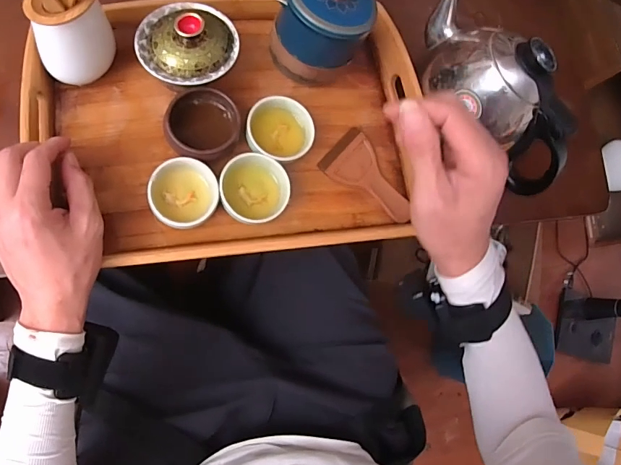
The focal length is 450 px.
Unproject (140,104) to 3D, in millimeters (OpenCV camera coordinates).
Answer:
(-149, -120, 372)

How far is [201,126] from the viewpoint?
14.86 inches

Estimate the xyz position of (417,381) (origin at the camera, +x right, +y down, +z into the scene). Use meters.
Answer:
(0.279, 0.356, 1.043)

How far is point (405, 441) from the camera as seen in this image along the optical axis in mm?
524

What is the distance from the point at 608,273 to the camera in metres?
1.588

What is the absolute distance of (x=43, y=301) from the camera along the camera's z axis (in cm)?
26.5

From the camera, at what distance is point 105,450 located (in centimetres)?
36.2

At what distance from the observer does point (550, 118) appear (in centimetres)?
35.2

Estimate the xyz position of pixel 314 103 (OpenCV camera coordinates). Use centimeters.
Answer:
(0.8, -12.6, 42.5)

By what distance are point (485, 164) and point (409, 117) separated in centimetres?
5.5

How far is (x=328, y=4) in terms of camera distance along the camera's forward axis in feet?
1.049

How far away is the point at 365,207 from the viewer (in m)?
0.417

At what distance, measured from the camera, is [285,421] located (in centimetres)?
43.8
